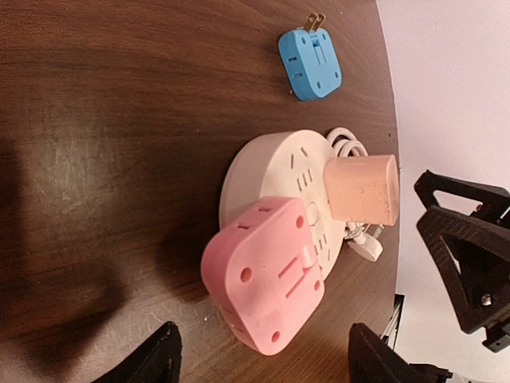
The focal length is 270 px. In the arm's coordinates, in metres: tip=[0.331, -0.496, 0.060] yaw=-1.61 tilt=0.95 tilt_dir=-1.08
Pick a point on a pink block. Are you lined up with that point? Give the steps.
Pink block: at (260, 271)
Where the gripper would land if lowered vertically: (250, 332)
Gap right in the picture ≈ 0.005 m
Gap up in the picture ≈ 0.025 m
Picture right, in the arm's axes = (cos(yaw), sin(yaw)) = (cos(-1.61), sin(-1.61)) = (-0.039, -0.999)
Picture up, in the arm's axes = (-sin(yaw), cos(yaw)) = (0.999, -0.039)
Move = gap right × picture right + gap up × picture up = 0.005 × (-0.039, -0.999) + 0.025 × (0.999, -0.039) = (0.025, -0.006) m
New position = tip + move = (0.331, -0.496) + (0.025, -0.006) = (0.356, -0.502) m
Length of the move = √(0.025² + (-0.006)²) = 0.026 m
Lined up (within 0.02 m)? 0.026 ≥ 0.02, so no
